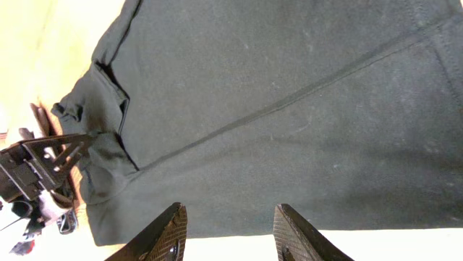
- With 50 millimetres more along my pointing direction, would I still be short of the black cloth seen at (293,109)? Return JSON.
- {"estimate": true}
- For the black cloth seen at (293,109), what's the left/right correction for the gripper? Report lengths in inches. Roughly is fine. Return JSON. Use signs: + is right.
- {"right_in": 2}
